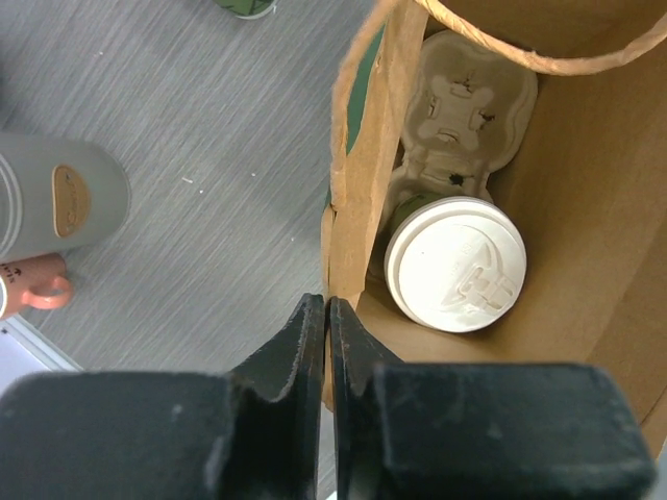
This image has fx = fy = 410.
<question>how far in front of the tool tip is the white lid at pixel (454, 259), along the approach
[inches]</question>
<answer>3.0 in in the pointing direction.</answer>
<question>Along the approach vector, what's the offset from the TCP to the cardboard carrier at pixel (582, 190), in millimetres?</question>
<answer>About 92 mm along the axis.</answer>
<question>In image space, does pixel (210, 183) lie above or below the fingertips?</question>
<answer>In the photo, pixel (210, 183) is above the fingertips.</answer>
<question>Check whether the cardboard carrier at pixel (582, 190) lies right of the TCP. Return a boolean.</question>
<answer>true</answer>
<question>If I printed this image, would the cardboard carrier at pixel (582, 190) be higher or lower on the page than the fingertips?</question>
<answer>The cardboard carrier at pixel (582, 190) is higher in the image.</answer>
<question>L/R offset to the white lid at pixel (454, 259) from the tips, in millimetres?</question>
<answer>Estimate: 78 mm to the right.</answer>
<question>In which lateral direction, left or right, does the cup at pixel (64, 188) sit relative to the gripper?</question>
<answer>The answer is left.</answer>
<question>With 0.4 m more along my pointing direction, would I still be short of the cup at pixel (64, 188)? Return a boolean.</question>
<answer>false</answer>
